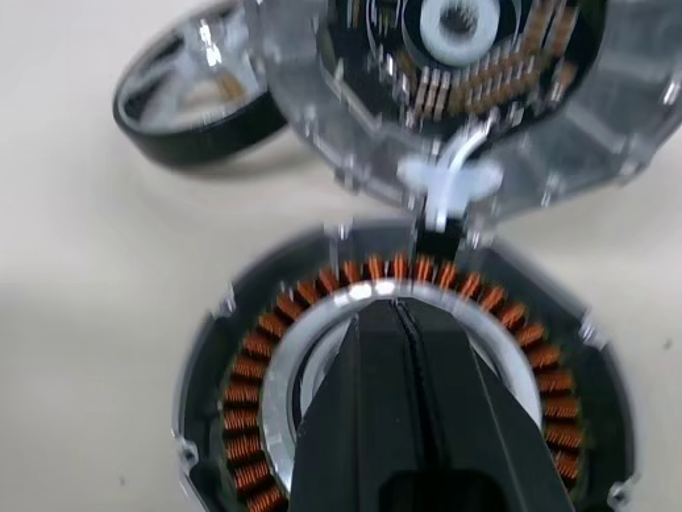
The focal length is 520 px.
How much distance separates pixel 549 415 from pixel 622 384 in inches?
0.63

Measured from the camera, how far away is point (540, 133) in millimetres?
111

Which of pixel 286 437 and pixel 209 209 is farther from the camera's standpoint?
pixel 209 209

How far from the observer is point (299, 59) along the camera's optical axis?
11.8 cm

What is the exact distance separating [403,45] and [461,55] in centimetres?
1.2

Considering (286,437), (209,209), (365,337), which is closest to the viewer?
(365,337)

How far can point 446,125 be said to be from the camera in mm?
118

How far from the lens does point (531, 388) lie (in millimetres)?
113

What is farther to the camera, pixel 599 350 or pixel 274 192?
pixel 274 192

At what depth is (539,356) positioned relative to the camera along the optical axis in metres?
0.118

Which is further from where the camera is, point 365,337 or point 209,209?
point 209,209

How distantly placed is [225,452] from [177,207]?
0.306 ft

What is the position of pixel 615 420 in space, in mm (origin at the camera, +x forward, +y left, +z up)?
(105, -56, -33)

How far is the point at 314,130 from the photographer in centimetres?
12.8

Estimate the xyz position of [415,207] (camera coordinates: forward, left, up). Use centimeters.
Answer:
(13.1, -1.9, 1.2)

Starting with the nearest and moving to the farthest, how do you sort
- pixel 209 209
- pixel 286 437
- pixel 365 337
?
pixel 365 337 < pixel 286 437 < pixel 209 209

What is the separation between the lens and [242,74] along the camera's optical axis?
0.171m

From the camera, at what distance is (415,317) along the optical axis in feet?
0.279

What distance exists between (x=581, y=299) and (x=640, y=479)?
48mm

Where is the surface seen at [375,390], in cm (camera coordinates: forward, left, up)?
(6.6, -0.4, -1.7)

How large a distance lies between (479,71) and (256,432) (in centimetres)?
9.0

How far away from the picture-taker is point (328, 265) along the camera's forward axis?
135mm
